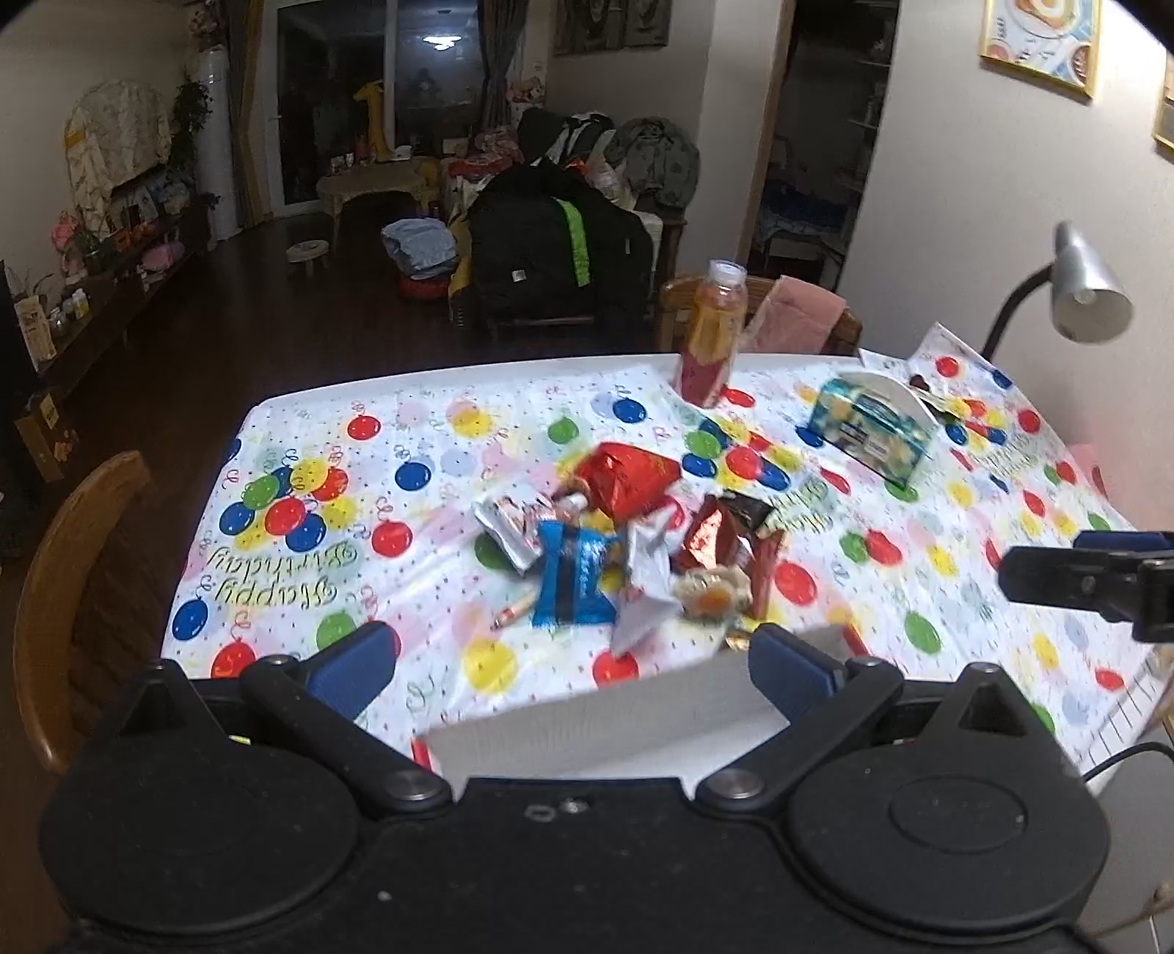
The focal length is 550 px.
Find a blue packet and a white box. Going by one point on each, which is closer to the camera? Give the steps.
Blue packet: at (573, 580), depth ≈ 42.8 cm
White box: at (624, 723), depth ≈ 31.7 cm
Compare the depths: 31.7 < 42.8
Closer: white box
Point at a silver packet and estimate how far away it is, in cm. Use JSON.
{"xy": [514, 525], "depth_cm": 45.7}
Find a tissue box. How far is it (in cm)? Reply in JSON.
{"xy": [874, 430], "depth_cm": 59.9}
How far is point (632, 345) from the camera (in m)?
2.181
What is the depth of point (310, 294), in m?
2.571
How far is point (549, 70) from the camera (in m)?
3.475
